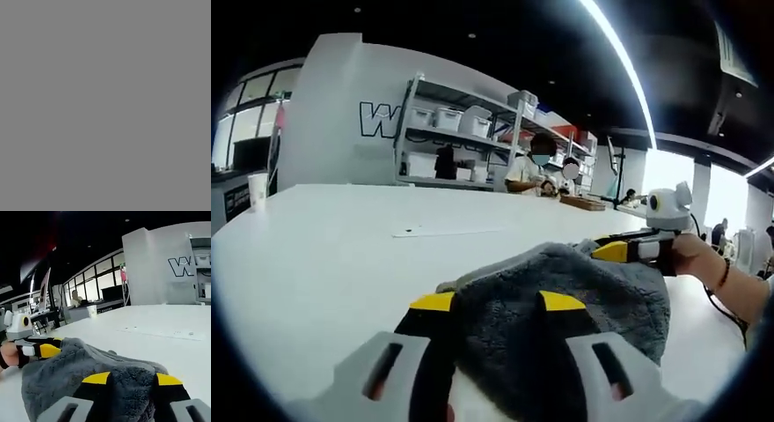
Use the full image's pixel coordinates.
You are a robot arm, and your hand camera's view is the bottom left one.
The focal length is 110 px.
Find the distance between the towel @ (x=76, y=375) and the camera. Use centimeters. Its depth is about 12.5 centimeters.
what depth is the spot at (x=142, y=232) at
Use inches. Around 79.2 inches.
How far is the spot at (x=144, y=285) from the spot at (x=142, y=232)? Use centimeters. Roughly 141.7 centimeters.
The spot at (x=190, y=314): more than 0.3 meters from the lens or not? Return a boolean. true
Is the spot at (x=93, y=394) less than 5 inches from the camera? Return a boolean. true
